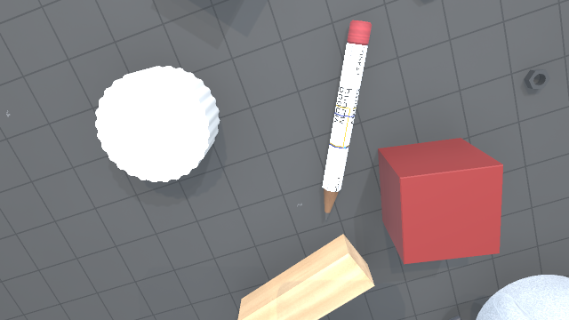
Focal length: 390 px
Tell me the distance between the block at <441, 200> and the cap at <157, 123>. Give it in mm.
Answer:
They're about 141 millimeters apart.
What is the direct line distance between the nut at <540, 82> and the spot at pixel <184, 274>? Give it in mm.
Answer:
Around 238 millimeters, point to point.
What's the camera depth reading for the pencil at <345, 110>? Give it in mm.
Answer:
The depth is 205 millimeters.
